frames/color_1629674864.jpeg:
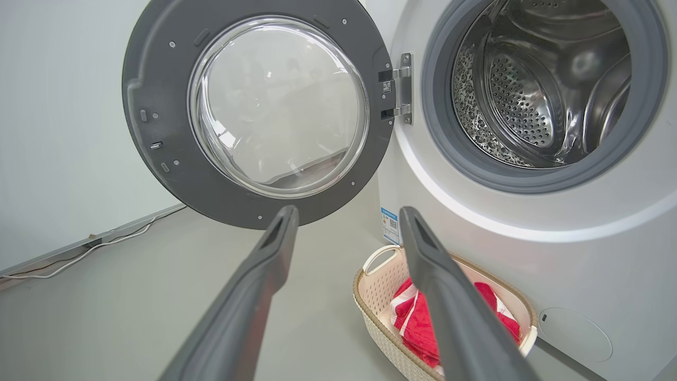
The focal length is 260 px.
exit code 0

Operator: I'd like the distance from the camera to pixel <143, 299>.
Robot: around 0.728m
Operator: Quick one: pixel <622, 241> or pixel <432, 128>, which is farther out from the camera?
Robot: pixel <432, 128>
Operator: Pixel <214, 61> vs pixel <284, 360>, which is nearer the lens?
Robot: pixel <214, 61>
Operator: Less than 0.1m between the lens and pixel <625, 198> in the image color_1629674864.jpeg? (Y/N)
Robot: N
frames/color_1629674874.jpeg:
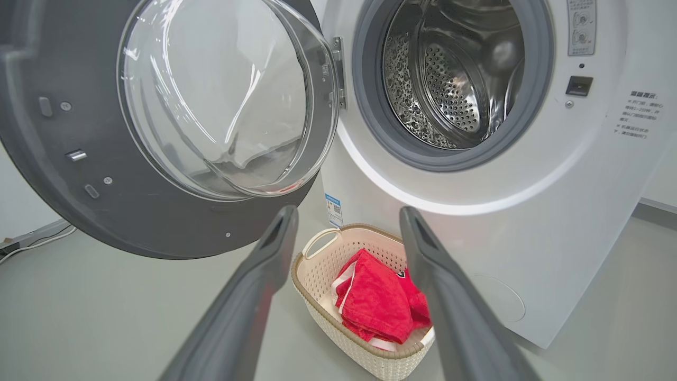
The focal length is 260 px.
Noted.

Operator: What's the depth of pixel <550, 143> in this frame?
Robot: around 0.308m
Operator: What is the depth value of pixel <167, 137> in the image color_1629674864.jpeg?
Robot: around 0.371m
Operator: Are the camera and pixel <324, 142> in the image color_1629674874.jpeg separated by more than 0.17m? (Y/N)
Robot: Y
